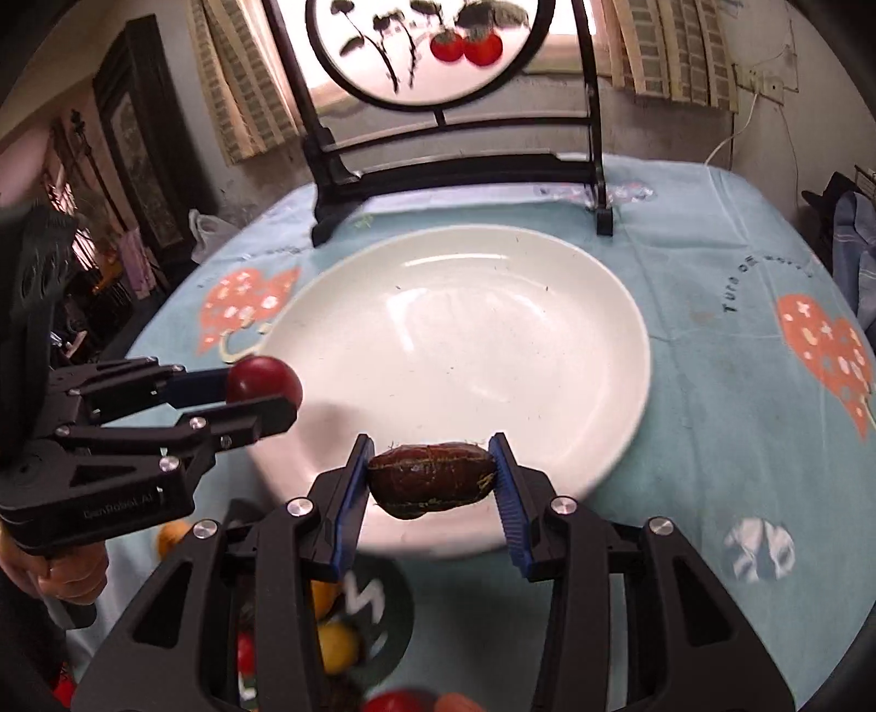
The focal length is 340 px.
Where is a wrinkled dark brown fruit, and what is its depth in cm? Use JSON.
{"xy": [431, 480], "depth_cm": 9.5}
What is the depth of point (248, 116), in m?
0.771
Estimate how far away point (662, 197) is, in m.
0.305
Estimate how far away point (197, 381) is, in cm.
13.9
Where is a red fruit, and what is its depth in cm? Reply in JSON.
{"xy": [263, 380], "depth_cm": 14.3}
